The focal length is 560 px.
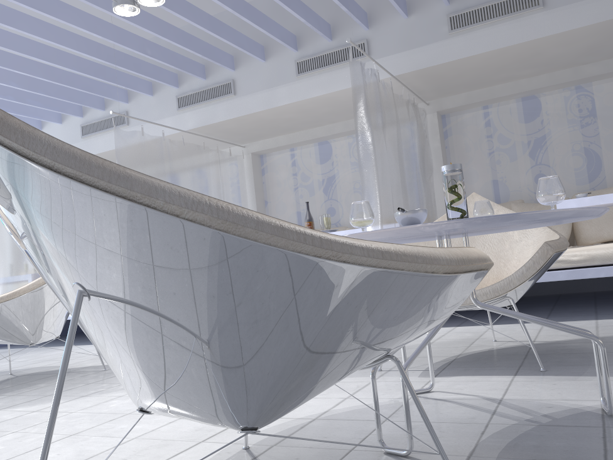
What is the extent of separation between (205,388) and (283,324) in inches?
7.7

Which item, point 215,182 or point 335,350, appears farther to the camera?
point 215,182

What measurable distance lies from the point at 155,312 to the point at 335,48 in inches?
175

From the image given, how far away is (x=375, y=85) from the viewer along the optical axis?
4076 mm

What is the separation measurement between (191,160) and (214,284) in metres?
5.04

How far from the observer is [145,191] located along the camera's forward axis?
0.75 metres

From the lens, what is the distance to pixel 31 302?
2.98 m

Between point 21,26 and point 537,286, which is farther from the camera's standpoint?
point 537,286

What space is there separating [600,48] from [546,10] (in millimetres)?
748

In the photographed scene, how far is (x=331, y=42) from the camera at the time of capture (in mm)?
4964

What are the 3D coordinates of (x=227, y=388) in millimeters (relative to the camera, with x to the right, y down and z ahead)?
(-123, 247, 871)

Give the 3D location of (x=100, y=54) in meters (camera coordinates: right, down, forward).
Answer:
(-1.79, -1.52, 4.84)

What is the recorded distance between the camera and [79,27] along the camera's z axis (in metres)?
4.22

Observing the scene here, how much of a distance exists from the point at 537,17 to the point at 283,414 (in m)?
4.18

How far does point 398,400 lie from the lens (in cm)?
184

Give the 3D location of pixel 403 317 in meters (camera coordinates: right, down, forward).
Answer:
(0.16, 0.14, 0.91)

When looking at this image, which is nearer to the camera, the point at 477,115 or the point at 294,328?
the point at 294,328

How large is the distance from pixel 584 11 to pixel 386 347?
4.02 meters

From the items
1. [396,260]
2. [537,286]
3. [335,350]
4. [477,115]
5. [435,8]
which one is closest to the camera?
[396,260]

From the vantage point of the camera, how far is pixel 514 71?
194 inches

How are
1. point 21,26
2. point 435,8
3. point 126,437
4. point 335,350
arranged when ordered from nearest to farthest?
point 335,350, point 126,437, point 21,26, point 435,8

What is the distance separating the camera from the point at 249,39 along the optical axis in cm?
506

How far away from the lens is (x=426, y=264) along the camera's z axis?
0.84 meters
